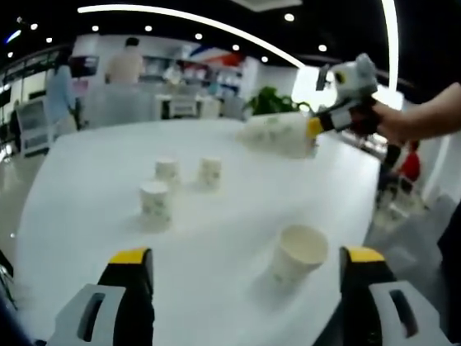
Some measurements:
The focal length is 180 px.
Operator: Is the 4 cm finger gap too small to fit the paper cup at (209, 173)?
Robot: Yep
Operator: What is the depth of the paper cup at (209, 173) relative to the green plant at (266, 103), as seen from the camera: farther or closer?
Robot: Closer
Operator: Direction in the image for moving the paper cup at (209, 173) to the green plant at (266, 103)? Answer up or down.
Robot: Up
